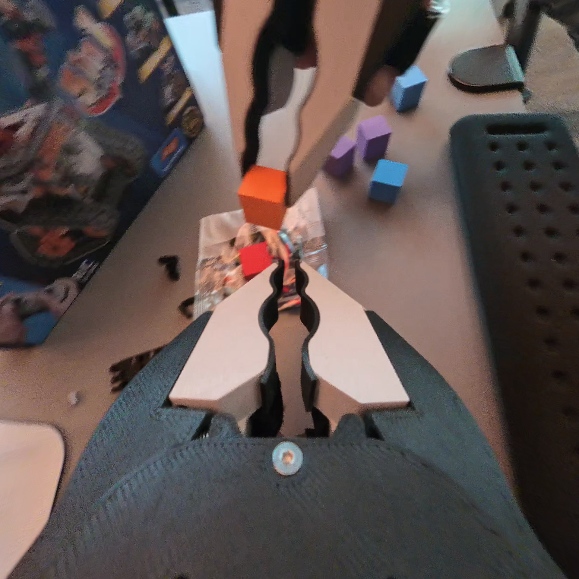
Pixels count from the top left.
Between pixel [502, 414] and pixel [235, 367], the lens is nearest to pixel [235, 367].
Between pixel [11, 159] and pixel [188, 29], the one that lies farther from the camera is pixel [188, 29].
Out of pixel [480, 288] and pixel [454, 185], the one further from the camera is pixel [454, 185].
